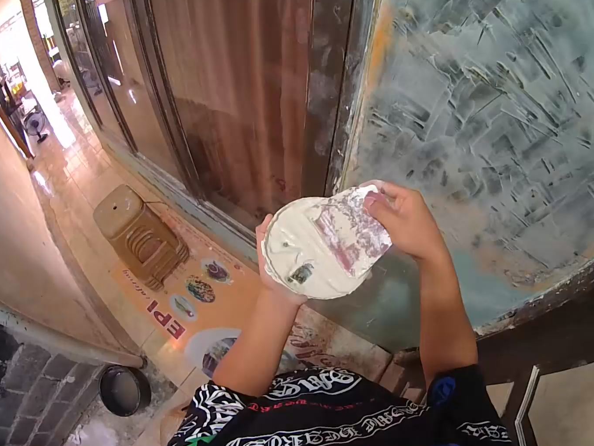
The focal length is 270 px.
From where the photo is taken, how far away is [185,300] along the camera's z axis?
1.526m

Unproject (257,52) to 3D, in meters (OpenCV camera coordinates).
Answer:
(-0.125, -0.525, 0.707)

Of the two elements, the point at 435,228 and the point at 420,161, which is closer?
the point at 435,228

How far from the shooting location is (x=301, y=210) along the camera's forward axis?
1.315 feet

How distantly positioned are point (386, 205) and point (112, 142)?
2312mm

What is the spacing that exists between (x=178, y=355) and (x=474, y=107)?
171.4cm

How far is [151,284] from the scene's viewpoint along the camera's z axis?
147.9 cm

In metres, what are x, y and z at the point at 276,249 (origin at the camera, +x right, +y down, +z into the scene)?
(-0.029, 0.037, 0.378)

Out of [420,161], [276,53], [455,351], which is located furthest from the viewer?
[276,53]

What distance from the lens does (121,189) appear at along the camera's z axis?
1246 millimetres

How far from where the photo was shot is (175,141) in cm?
102.0

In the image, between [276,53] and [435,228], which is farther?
[276,53]

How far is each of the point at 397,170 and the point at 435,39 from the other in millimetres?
267

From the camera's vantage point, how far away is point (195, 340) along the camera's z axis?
139.8 cm

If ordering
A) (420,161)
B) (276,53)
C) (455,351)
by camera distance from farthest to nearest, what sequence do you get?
(276,53) → (420,161) → (455,351)

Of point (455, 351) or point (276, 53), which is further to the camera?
point (276, 53)

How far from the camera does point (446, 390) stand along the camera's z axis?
291mm

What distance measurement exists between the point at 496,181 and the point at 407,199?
19.5 cm

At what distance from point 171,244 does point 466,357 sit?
1.565 metres

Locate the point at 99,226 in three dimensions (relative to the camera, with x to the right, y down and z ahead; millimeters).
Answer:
(-1037, 28, 1138)

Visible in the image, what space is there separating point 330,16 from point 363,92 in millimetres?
146

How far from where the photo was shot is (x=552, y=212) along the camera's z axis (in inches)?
12.25

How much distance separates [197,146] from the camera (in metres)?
1.257
